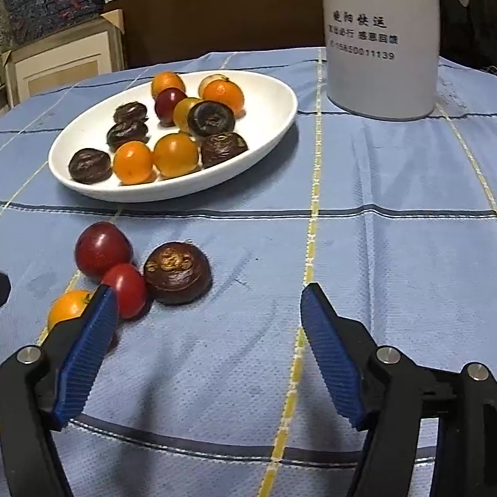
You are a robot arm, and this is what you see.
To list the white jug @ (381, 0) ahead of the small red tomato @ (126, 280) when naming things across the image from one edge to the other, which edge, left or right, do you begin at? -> right
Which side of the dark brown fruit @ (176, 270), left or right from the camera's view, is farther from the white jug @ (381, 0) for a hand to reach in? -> left
